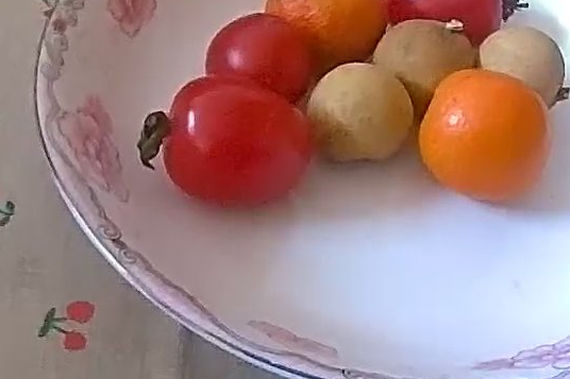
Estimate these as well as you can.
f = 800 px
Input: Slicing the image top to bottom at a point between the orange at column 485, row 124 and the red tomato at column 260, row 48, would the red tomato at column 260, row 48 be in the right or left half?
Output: left
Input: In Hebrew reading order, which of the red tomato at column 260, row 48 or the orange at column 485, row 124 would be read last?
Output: the red tomato
